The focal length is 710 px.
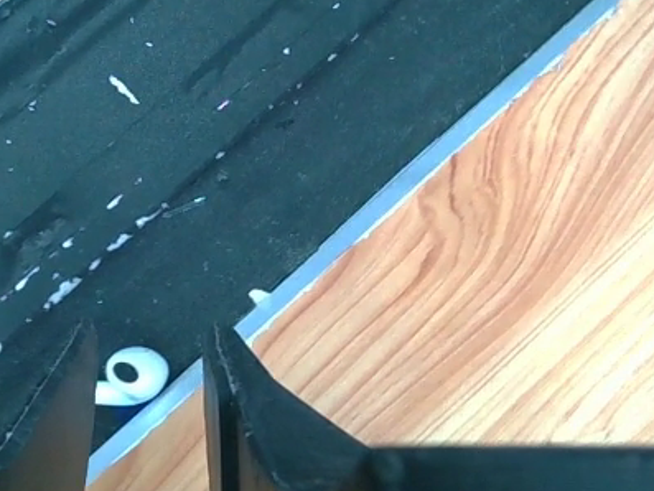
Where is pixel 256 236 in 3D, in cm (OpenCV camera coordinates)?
(-1.8, -0.2, 18.0)

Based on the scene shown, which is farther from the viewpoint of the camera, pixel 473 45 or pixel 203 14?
pixel 473 45

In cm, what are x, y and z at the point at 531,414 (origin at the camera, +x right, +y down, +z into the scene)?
(5.4, 4.6, 20.7)

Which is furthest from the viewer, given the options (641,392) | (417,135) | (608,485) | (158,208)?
(641,392)

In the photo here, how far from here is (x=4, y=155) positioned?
0.15m

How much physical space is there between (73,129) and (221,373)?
0.263ft

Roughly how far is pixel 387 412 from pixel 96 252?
0.285 feet

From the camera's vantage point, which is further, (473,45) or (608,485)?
(473,45)

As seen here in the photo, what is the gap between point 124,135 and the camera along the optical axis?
165 mm

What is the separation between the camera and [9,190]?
6.12 inches

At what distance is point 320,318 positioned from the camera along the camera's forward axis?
0.18m

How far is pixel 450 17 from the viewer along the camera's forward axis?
19.6 centimetres

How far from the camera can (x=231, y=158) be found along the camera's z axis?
17.7cm

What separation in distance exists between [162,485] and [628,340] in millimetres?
134

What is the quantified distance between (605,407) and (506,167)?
0.07m

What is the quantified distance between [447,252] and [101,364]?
9.4cm

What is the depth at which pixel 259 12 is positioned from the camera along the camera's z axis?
0.17m

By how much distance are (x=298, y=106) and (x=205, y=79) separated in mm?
26

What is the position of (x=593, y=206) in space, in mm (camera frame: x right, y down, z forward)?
(70, -10, 210)

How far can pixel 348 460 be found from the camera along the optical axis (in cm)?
7.9

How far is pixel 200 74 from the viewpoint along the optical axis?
17.0 centimetres

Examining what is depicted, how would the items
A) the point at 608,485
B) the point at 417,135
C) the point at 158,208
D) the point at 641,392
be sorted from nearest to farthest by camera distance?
the point at 608,485 → the point at 158,208 → the point at 417,135 → the point at 641,392

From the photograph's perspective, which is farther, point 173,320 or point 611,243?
point 611,243
